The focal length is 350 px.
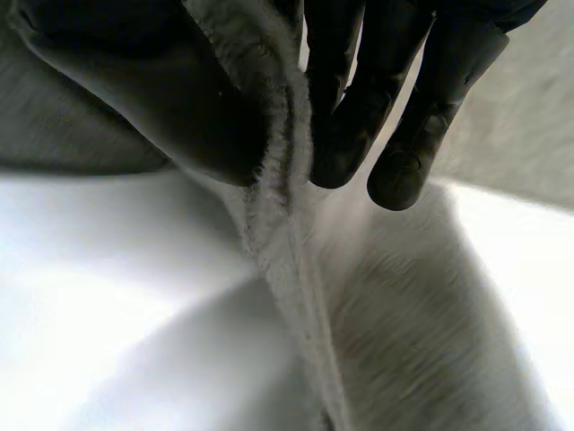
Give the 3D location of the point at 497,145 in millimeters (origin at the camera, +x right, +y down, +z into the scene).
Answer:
(303, -96, 498)

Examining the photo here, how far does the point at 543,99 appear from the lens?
18.02 inches

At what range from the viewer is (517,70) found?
1.535 ft

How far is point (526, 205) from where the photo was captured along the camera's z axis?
469 mm

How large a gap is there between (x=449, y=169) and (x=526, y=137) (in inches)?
4.12

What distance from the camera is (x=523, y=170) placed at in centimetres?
48.4

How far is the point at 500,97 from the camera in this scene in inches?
19.08

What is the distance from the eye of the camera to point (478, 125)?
1.663 ft

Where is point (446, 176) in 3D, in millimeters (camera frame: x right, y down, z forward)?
(251, -56, 544)

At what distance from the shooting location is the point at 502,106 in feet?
1.592

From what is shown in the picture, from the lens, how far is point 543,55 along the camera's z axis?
0.450 meters

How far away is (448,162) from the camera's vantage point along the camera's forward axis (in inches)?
21.24

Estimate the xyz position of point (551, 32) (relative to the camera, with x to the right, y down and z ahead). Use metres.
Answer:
(0.337, -0.227, 0.442)
